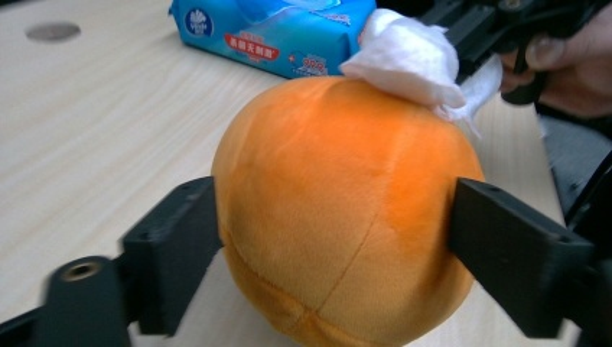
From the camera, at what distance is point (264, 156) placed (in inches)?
3.61

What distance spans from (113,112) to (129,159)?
0.062 m

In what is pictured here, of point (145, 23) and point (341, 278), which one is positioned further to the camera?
point (145, 23)

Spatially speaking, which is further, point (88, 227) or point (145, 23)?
point (145, 23)

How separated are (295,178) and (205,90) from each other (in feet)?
0.793

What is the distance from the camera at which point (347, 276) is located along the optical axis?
3.70 inches

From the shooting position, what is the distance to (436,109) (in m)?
0.114

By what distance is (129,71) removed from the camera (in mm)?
301

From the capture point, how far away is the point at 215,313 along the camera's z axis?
0.162 m

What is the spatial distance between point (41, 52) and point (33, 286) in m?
0.258

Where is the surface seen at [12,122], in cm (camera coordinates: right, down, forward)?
(-22.4, -3.9, 23.8)

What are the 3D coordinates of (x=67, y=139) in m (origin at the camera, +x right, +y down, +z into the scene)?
(-0.179, -0.026, 0.232)

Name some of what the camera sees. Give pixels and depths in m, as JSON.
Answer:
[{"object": "wipe", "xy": [404, 58], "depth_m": 0.102}, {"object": "ball", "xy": [339, 180], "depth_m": 0.084}]

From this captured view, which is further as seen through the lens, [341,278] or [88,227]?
[88,227]

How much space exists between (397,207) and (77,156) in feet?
0.761

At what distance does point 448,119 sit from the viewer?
4.44 inches

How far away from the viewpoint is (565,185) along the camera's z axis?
1224 mm

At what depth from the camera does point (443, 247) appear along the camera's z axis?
0.301 feet
